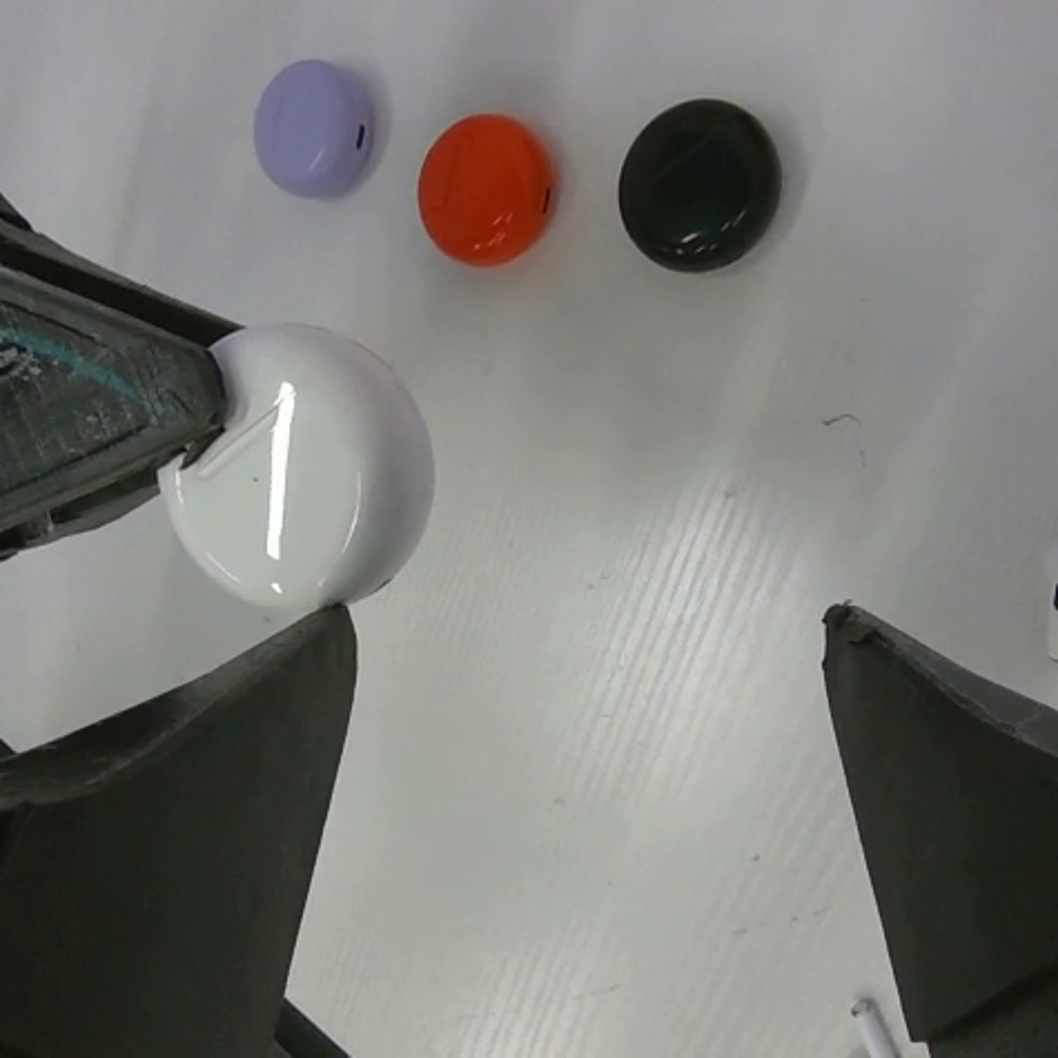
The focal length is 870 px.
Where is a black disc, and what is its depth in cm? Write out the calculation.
Position in the image: (700, 188)
Edges: (661, 263), (739, 107)
Size in the image = √((739 - 661)² + (263 - 107)²) = 174 px
True size ≈ 4.7 cm
Depth = focal length × true size / size in the image = 870 × 4.7 / 174 = 23.5 cm
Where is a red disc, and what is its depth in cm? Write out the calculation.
Position in the image: (491, 190)
Edges: (471, 263), (501, 114)
Size in the image = √((501 - 471)² + (263 - 114)²) = 152 px
True size ≈ 4.8 cm
Depth = focal length × true size / size in the image = 870 × 4.8 / 152 = 27.5 cm
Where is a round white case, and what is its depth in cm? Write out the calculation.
Position in the image: (299, 491)
Edges: (247, 600), (359, 345)
Size in the image = √((359 - 247)² + (600 - 345)²) = 279 px
True size ≈ 4.5 cm
Depth = focal length × true size / size in the image = 870 × 4.5 / 279 = 14.0 cm
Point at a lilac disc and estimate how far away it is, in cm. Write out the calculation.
Position in the image: (315, 128)
Edges: (314, 61), (314, 197)
Size in the image = 197 - 61 = 136 px
True size ≈ 4.7 cm
Depth = focal length × true size / size in the image = 870 × 4.7 / 136 = 30.1 cm
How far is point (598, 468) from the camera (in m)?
0.289
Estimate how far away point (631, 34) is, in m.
0.276
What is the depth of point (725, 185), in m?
0.246
